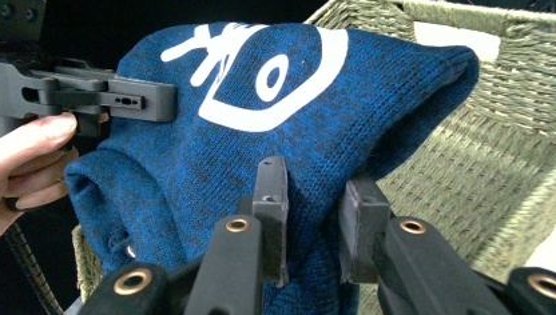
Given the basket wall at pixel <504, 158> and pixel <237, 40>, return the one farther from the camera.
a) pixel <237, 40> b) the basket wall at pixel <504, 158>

b) the basket wall at pixel <504, 158>

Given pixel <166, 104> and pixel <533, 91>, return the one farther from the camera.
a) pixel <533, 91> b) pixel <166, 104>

a) pixel <533, 91>

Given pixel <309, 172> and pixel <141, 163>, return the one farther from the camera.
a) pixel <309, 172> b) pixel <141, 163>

b) pixel <141, 163>

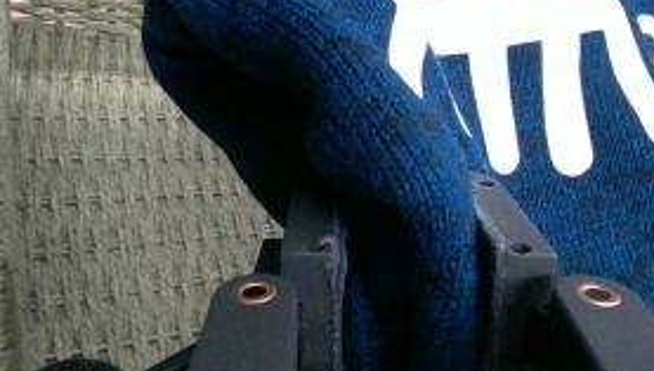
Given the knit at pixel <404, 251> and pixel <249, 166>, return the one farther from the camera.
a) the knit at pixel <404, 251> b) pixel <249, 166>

b) pixel <249, 166>

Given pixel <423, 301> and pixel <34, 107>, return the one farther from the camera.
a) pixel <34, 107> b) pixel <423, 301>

a) pixel <34, 107>

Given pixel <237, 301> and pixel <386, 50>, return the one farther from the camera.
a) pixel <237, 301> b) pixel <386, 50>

b) pixel <386, 50>

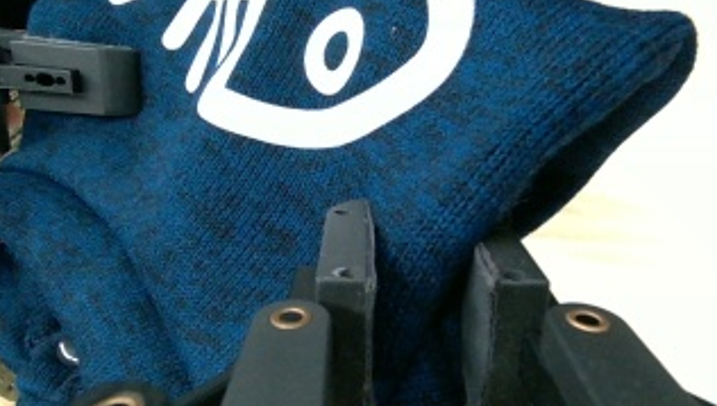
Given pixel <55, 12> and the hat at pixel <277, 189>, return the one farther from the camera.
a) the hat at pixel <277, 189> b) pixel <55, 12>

b) pixel <55, 12>

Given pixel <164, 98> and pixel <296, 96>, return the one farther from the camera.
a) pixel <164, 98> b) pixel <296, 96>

a) pixel <164, 98>

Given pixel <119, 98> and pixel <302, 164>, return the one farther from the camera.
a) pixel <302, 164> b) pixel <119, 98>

b) pixel <119, 98>

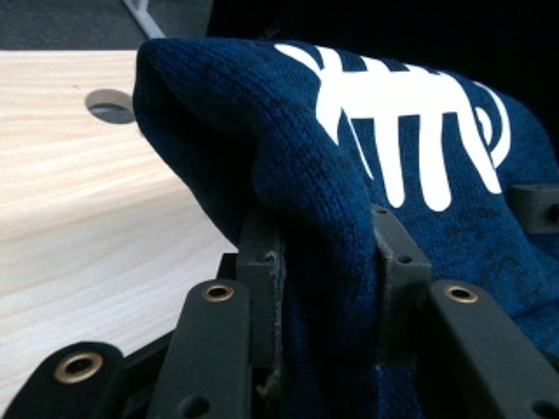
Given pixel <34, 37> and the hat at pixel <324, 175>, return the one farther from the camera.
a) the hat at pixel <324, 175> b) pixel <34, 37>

b) pixel <34, 37>

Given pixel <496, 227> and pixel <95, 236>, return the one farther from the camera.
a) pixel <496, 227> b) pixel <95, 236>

b) pixel <95, 236>

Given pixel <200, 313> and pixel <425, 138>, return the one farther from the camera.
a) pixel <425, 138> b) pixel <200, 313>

a) pixel <425, 138>

